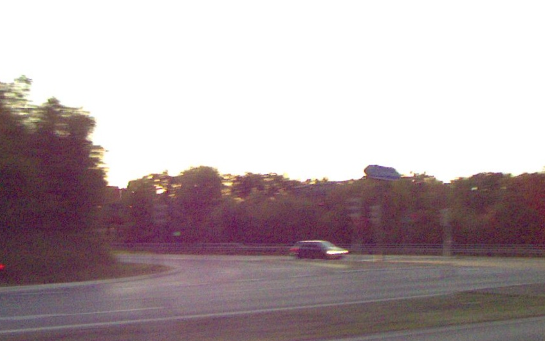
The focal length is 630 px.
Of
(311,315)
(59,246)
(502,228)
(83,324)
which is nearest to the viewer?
(83,324)

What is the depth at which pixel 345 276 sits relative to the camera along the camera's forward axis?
26.4 m

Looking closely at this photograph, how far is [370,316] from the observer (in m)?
14.9

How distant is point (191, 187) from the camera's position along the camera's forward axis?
212ft

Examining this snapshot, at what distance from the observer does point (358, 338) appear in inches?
432

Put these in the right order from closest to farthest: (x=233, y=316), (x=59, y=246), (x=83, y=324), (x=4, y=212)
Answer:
(x=83, y=324) < (x=233, y=316) < (x=4, y=212) < (x=59, y=246)

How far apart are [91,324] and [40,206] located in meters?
17.2

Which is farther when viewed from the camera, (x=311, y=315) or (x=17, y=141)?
(x=17, y=141)

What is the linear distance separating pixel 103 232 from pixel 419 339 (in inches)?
1007

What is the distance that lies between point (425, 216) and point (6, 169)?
177 ft

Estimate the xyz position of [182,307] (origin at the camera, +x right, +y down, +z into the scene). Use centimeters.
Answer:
(-219, 320, 1498)

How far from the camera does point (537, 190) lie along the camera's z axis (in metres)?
63.4

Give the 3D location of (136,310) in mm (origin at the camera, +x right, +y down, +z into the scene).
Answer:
(-3166, 3113, 14278)

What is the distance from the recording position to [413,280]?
2512cm

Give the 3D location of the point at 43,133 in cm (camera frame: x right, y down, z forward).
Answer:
(-1119, -176, 3035)

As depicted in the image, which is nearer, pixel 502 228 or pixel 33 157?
pixel 33 157

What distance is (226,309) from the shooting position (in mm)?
14927

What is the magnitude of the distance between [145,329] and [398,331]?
4.76m

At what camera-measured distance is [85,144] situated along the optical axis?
1196 inches

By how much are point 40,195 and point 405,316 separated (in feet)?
62.5

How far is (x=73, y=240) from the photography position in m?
29.1

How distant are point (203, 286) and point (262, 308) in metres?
7.16

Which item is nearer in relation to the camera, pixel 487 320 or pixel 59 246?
pixel 487 320
